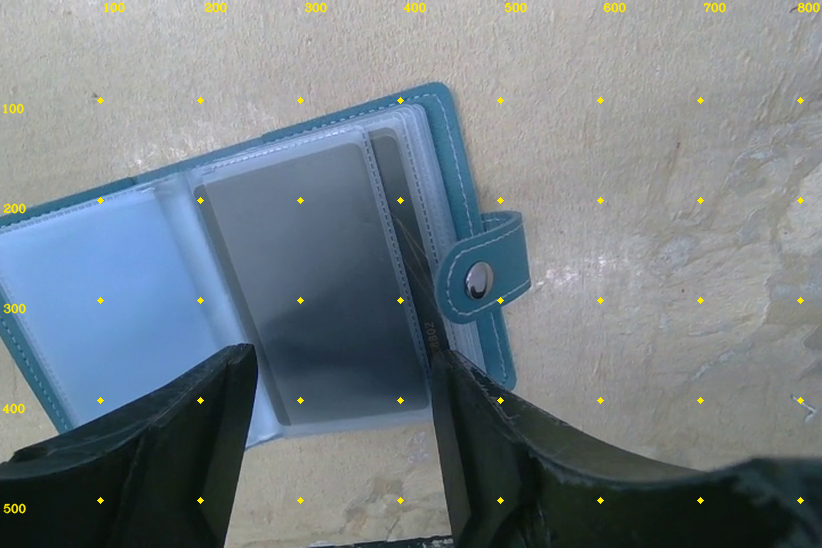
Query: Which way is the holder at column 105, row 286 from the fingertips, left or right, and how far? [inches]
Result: Left by 3.2 in.
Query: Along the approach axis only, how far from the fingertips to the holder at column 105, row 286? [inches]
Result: 1.1 in.
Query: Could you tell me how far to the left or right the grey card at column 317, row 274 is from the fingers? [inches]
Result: Left by 0.4 in.
